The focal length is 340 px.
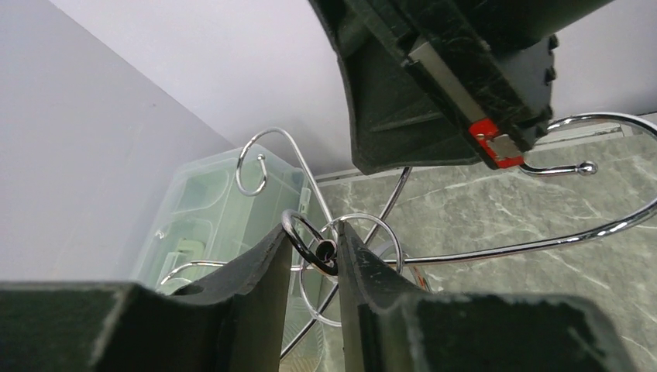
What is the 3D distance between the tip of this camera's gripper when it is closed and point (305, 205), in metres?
0.351

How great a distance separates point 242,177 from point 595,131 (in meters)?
0.483

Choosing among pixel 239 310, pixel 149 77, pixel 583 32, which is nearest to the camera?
pixel 239 310

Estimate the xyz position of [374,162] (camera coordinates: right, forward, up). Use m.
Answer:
(0.023, 0.165, 0.013)

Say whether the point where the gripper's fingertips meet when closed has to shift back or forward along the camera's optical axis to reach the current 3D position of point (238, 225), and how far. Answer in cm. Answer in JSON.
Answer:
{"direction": "forward", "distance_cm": 27.1}

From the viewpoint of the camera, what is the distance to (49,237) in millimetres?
413

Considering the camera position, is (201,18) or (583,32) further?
(201,18)

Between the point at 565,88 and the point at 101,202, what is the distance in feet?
2.155

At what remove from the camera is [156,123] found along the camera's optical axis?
553 mm

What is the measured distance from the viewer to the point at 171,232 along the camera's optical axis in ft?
1.536

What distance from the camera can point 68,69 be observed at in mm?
453

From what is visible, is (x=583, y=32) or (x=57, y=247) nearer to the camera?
(x=583, y=32)

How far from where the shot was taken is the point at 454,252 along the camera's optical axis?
1.517 feet

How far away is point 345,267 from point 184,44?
1.618 ft

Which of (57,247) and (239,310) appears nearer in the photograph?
(239,310)

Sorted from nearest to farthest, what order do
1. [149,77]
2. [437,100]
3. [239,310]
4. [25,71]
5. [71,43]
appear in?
[239,310] → [437,100] → [25,71] → [71,43] → [149,77]

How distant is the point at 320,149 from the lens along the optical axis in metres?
0.654

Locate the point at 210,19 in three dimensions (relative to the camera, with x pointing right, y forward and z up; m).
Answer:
(-0.154, 0.435, 0.221)

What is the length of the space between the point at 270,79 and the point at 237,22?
9.8 centimetres

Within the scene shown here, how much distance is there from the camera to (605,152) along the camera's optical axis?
42.2 cm

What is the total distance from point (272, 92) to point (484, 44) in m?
0.490

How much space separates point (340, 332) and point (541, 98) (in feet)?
1.534

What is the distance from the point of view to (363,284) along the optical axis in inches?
3.12

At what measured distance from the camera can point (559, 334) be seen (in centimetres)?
3.1

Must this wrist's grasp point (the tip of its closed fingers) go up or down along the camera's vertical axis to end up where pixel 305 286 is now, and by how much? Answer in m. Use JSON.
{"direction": "down", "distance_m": 0.127}

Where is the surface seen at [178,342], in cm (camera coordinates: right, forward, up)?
(-2.0, 4.4, -2.1)

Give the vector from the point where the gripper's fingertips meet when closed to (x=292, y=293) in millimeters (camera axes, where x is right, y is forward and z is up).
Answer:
(-41, 297, -123)
